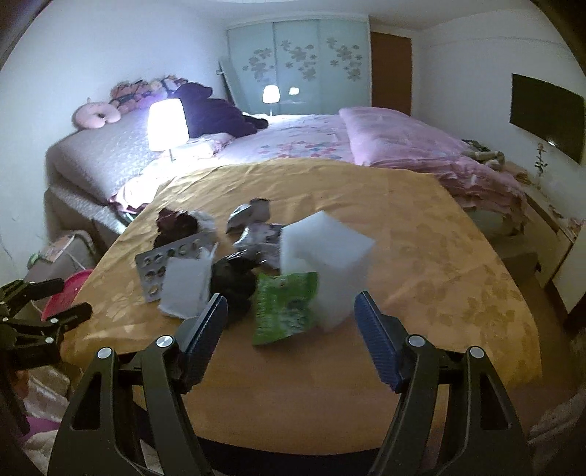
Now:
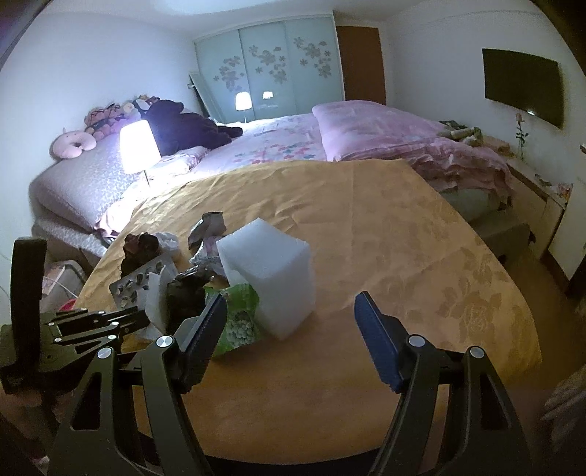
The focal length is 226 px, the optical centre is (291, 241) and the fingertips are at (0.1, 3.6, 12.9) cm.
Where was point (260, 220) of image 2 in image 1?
[323, 213]
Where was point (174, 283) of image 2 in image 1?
[220, 263]
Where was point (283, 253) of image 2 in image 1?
[354, 246]
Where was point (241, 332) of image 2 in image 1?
[294, 320]
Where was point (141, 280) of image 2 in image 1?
[172, 256]
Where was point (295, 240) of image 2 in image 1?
[362, 235]
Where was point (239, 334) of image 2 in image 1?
[291, 323]
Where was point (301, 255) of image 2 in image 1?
[370, 250]
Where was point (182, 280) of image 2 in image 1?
[230, 261]
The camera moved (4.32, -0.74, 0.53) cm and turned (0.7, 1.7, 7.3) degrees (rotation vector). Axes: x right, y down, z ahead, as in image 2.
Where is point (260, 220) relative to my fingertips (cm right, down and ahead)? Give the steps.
Same point in image 1: (323, 213)
Lens distortion: small
Corrected for the turn = (323, 213) rotated by (-0.7, -1.7, -7.3) degrees = (313, 212)
Shift in x = 313 − 260 = 53 px
Pixels from centre = 313 − 291 = 22 px
Depth = (focal length × move right − pixels from centre × move ahead) / shift = (226 × 4.32 − 22 × 0.53) / 53 = (976.32 − 11.66) / 53 = 964.66 / 53 = 18.2 cm
Right of the camera = (x − centre x) × depth / focal length = (260 − 291) × 18.2 / 226 = -2.5 cm
Down from the camera = (y − centre y) × depth / focal length = (220 − 241) × 18.2 / 226 = -1.7 cm
From the fingertips = (right, down, depth) − fingertips = (-2.5, -1.7, 18.2) − (0.1, 3.6, 12.9) = (-2.6, -5.3, 5.3) cm
If I closed now, would that point be between the fingertips? no
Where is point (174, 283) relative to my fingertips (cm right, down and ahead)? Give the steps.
Same point in image 1: (220, 263)
Lens distortion: too large to triangulate
Depth ≈ 17.8 cm
Right of the camera ≈ -10.3 cm
Down from the camera ≈ 3.7 cm
From the fingertips = (right, down, depth) − fingertips = (-10.3, 3.7, 17.8) − (0.1, 3.6, 12.9) = (-10.4, 0.1, 4.9) cm
If I closed now, would that point be between the fingertips? no
